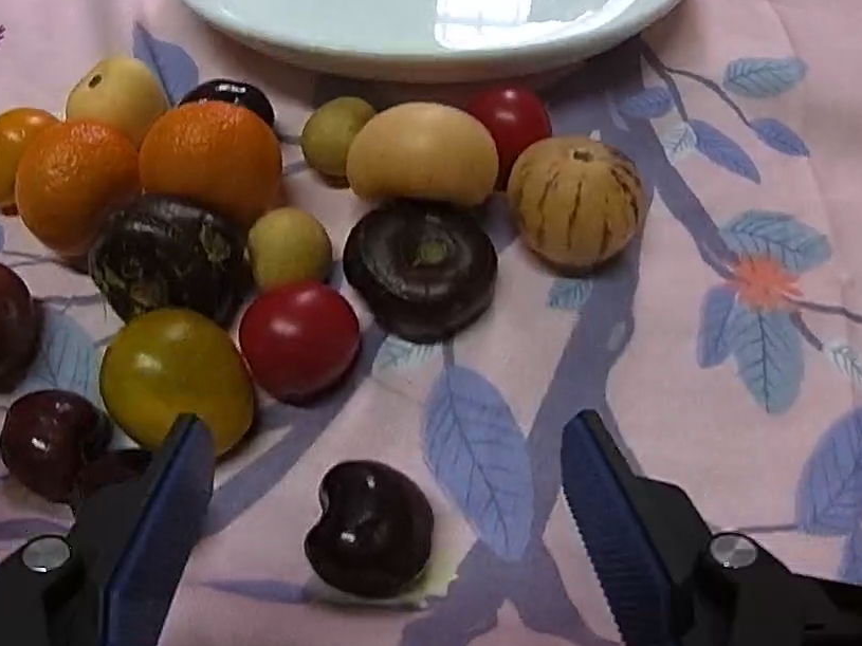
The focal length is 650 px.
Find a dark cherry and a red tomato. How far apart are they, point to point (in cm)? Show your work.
Dark cherry: pixel (373, 538), depth ≈ 13.4 cm
Red tomato: pixel (296, 333), depth ≈ 16.7 cm
Difference in the image plane ≈ 4.7 cm
Depth difference = 16.7 − 13.4 = 3.3 cm
Straight-line distance = √(difference in the image plane² + depth difference²) = √(4.7² + 3.3²) = 5.7 cm
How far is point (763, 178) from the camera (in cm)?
21.3
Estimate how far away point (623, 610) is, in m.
0.081
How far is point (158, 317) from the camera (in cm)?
16.0
